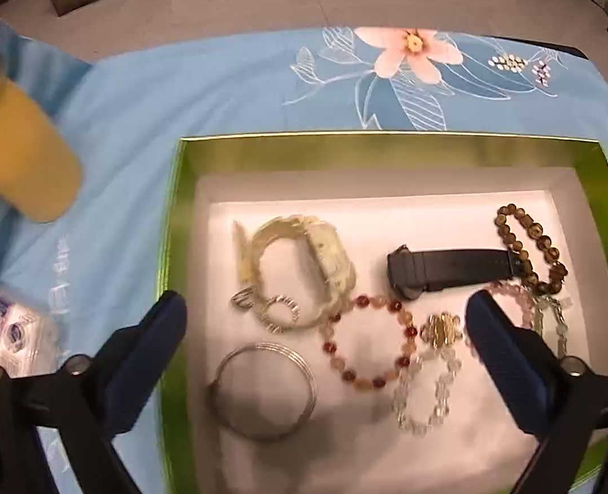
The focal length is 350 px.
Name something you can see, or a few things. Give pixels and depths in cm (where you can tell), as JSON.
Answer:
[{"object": "blue flowered cloth", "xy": [240, 90], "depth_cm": 26.5}, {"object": "clear bead bracelet", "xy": [427, 390]}, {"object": "cream bangle", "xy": [308, 265]}, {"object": "silver bangle", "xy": [263, 393]}, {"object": "black watch strap", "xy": [455, 268], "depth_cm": 19.0}, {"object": "brown bead bracelet", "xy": [532, 248]}]

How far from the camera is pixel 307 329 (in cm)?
20.5

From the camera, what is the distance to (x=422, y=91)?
0.274m

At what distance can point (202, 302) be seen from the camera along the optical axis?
7.86 inches

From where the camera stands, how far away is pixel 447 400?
190 millimetres

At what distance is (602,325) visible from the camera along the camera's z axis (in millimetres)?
181

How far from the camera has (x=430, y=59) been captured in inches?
11.43

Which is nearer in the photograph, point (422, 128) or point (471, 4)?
point (422, 128)

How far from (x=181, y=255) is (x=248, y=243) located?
1.96 inches

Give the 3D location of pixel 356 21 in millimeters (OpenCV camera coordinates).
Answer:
(171, -748, 976)

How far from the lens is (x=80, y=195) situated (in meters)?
0.232

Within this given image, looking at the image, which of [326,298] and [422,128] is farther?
[422,128]

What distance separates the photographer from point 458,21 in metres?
1.015

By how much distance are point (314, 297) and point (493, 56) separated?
0.323 meters

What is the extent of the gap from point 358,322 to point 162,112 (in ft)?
0.725

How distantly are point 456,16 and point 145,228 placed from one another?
1.364 metres

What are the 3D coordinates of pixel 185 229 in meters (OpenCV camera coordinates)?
(-0.061, -0.008, 0.173)

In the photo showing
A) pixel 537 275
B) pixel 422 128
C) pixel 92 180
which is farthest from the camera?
pixel 422 128
